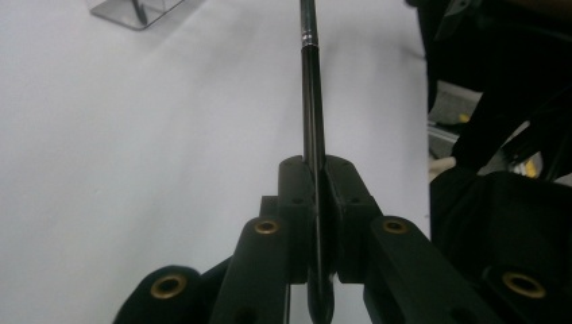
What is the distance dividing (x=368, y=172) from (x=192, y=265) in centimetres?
14.9

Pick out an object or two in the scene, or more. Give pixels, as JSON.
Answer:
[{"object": "handle", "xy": [310, 115]}]

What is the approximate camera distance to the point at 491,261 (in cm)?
25.0

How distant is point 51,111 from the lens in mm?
209

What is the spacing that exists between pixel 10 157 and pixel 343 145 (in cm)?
23.3

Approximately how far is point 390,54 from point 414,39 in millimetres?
69

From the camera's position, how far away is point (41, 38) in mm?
250

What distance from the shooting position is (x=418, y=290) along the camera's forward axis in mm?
49

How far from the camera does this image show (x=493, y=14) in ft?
1.12

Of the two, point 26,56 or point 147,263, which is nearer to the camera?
point 147,263

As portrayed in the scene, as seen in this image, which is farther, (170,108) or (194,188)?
(170,108)

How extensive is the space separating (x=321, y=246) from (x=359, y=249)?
0.01 metres

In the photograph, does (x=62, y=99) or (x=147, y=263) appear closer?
(x=147, y=263)

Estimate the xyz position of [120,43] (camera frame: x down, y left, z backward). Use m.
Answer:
(-0.109, 0.153, -0.267)

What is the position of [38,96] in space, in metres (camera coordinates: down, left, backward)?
(-0.049, 0.183, -0.214)

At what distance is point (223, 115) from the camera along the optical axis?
0.24 metres

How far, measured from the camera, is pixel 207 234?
7.10 inches

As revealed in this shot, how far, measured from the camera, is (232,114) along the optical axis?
0.24 metres
